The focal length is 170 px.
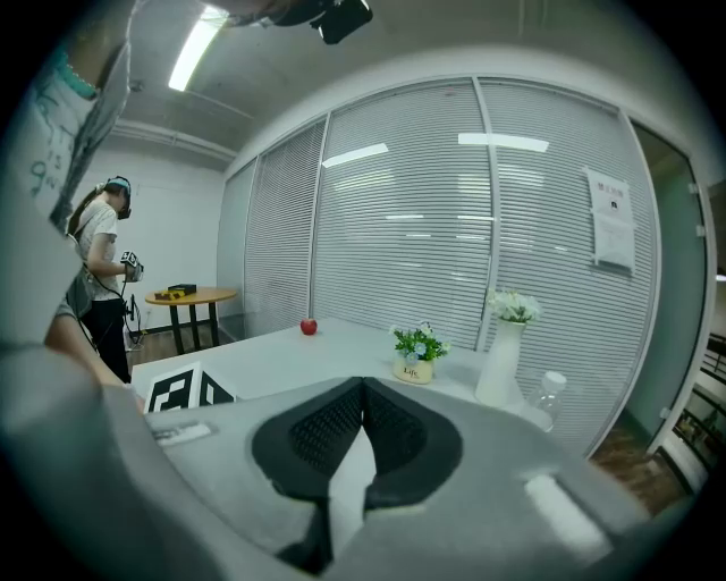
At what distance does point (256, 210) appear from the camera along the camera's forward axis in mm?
1571

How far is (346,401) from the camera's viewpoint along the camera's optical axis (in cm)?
8.7

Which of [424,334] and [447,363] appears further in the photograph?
[447,363]

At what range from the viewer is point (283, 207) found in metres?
1.356

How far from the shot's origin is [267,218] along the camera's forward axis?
4.848ft

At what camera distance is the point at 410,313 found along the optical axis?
2.979ft

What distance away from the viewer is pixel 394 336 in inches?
35.10

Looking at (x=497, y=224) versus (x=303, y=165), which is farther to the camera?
(x=303, y=165)

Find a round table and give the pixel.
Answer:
[186,297]

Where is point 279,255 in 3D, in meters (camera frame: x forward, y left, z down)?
(1.393, 0.733, -0.310)

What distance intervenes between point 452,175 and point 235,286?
244.7 cm

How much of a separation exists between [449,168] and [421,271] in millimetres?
588

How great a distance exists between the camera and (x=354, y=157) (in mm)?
1002

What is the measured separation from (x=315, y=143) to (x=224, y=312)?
2.516 m

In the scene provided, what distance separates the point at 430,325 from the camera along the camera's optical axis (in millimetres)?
858

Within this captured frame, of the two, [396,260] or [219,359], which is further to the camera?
[396,260]

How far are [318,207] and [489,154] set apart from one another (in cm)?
112.3

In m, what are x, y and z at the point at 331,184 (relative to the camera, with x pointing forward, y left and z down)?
(1.101, 0.228, -0.767)
